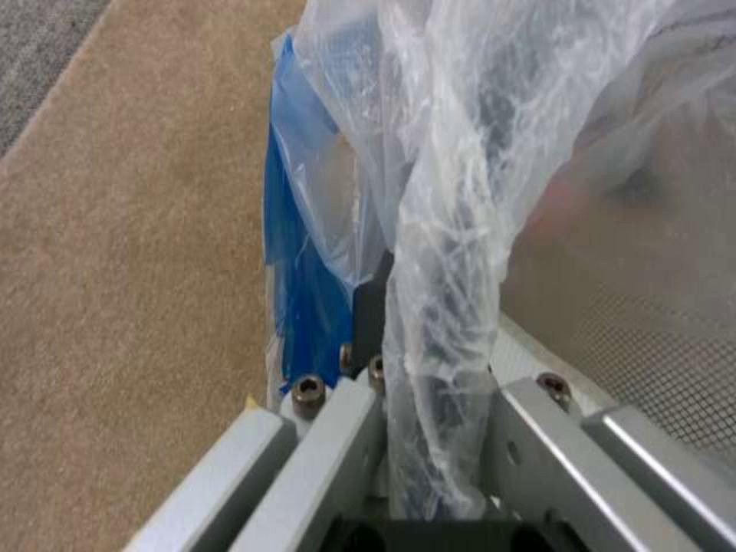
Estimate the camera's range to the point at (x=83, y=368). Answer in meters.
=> 0.342 meters
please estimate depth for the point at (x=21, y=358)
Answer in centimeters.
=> 33.5 centimeters
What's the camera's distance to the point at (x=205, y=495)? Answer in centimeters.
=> 6.7 centimeters
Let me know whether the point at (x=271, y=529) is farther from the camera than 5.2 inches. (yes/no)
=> no
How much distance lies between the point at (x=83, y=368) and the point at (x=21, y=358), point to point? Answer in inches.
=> 2.0 inches
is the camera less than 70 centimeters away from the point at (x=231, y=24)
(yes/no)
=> yes
